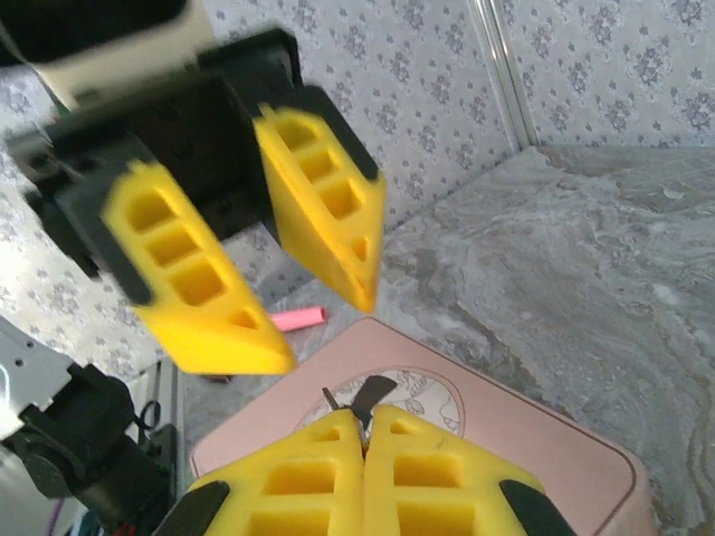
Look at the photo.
1. Is the short pink stick located at (296, 319) further back in the scene than point (622, 240)?
yep
2. how about point (43, 277), is it farther than 150 centimeters from the camera
nope
3. What is the distance between the camera and the key located at (360, 403)? Use centimeters.
28.8 centimeters
4. Quick one: depth of point (332, 92)? Use centimeters.
70.2 centimeters
5. Depth estimate for point (113, 373), please. Use centimeters.
68.9 centimeters
6. Estimate how far from the lens point (346, 125) is. Use centimeters.
13.3 centimeters
